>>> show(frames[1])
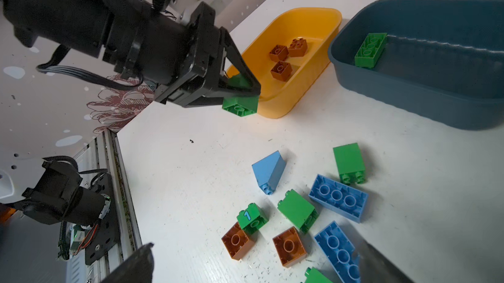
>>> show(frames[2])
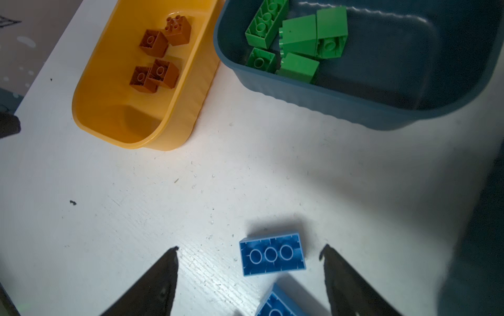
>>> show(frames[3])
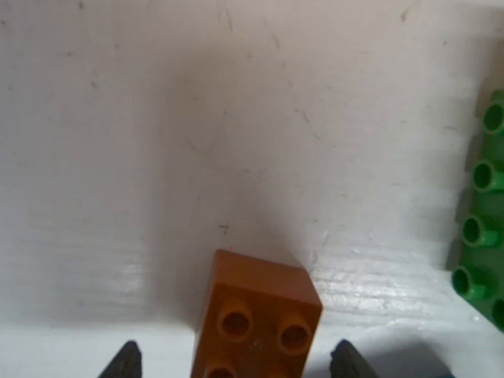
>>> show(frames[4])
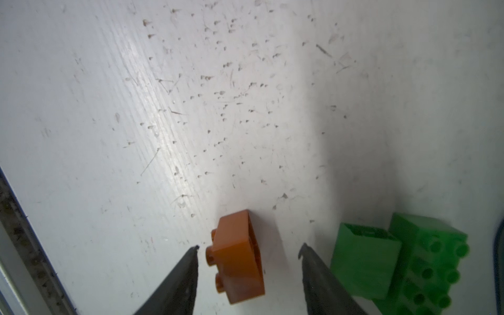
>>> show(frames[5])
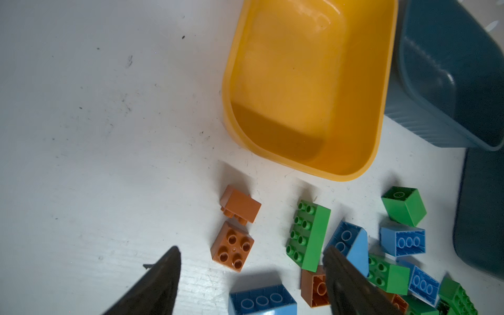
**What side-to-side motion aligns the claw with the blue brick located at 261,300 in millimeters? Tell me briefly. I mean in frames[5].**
Roughly 13 mm to the right for the blue brick located at 261,300.

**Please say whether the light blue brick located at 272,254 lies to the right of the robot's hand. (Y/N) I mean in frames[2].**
Y.

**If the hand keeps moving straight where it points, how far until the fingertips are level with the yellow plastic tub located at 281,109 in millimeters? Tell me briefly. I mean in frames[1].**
That'd be 288 mm.

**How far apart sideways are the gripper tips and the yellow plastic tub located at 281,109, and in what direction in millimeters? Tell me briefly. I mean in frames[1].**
Close to 48 mm to the right.

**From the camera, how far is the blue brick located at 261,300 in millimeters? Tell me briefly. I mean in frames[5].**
The depth is 187 mm.

